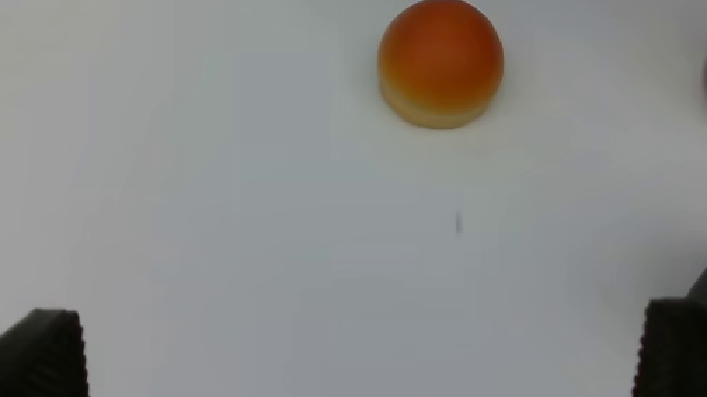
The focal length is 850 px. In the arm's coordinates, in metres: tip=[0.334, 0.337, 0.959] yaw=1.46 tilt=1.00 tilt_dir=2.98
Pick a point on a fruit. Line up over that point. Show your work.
Fruit: pixel (441, 61)
Where the gripper would land: below the picture
Error right in the picture ≈ 0.066 m
Error up in the picture ≈ 0.220 m
Picture right, in the arm's axes = (cos(yaw), sin(yaw)) = (cos(1.46), sin(1.46)) = (0.111, 0.994)
Picture up, in the arm's axes = (-sin(yaw), cos(yaw)) = (-0.994, 0.111)
Move = error right × picture right + error up × picture up = 0.066 × (0.111, 0.994) + 0.220 × (-0.994, 0.111) = (-0.211, 0.090) m
Target = tip + move = (0.334, 0.337) + (-0.211, 0.090) = (0.123, 0.427) m
Distance to move = √((-0.211)² + 0.090²) = 0.229 m
Already lined up (within 0.02 m)? 0.229 ≥ 0.02, so no
